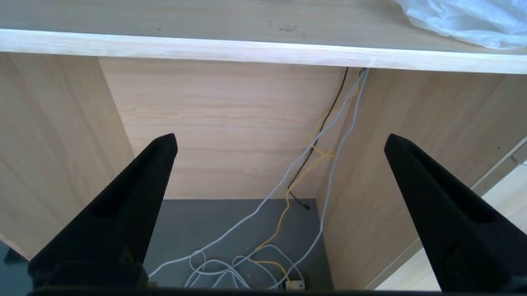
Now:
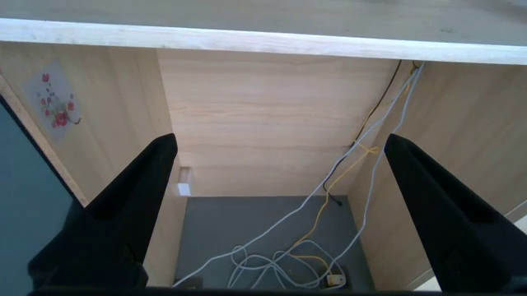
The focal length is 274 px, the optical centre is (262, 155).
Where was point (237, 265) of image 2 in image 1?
[194, 270]
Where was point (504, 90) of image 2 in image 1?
[431, 94]
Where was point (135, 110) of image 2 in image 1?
[58, 113]
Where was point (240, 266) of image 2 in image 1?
[197, 271]
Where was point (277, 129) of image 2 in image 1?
[233, 132]
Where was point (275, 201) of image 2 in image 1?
[240, 205]
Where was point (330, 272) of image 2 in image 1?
[288, 278]
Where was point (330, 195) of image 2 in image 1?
[296, 198]
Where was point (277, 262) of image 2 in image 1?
[235, 267]
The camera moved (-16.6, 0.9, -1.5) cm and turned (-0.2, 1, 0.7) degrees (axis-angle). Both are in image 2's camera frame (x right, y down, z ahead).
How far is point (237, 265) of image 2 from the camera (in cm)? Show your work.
In image 1: (194, 270)
Lens distortion: small
Corrected for the turn = (194, 270) rotated by (0.2, -1, -0.7) degrees = (190, 270)
Shift in x = 190 − 237 = -47 px
Pixels from centre = 190 − 262 = -72 px
Depth = (focal length × move right − pixels from centre × move ahead) ÷ shift = (274 × (-16.6) − (-72) × (-1.5)) ÷ (-47) = (-4548.4 − 108) ÷ (-47) = -4656.4 ÷ (-47) = 99.1 cm
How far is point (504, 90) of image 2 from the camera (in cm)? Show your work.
In image 1: (431, 94)
Lens distortion: small
Corrected for the turn = (431, 94) rotated by (0.2, -1, -0.7) degrees = (424, 92)
Shift in x = 424 − 504 = -80 px
Pixels from centre = 424 − 262 = 162 px
Depth = (focal length × move right − pixels from centre × move ahead) ÷ shift = (274 × (-16.6) − 162 × (-1.5)) ÷ (-80) = (-4548.4 − (-243)) ÷ (-80) = -4305.4 ÷ (-80) = 53.8 cm
